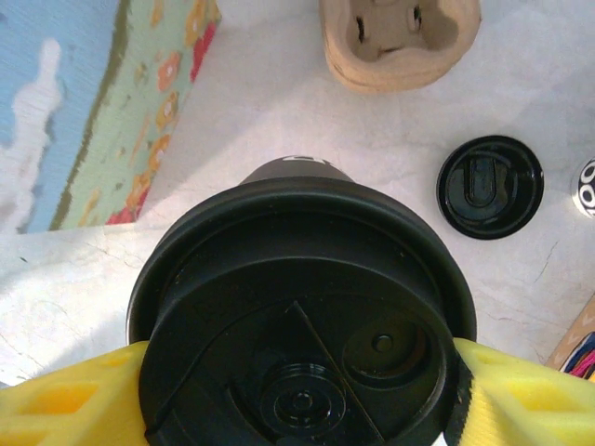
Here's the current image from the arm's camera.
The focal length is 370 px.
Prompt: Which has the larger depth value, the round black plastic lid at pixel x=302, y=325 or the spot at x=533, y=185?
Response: I think the spot at x=533, y=185.

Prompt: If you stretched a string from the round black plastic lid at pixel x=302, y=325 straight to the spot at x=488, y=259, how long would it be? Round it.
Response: I'd say 32 cm.

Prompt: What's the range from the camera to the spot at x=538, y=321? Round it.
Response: I'd estimate 34 cm.

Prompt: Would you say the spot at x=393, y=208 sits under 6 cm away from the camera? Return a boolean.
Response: False

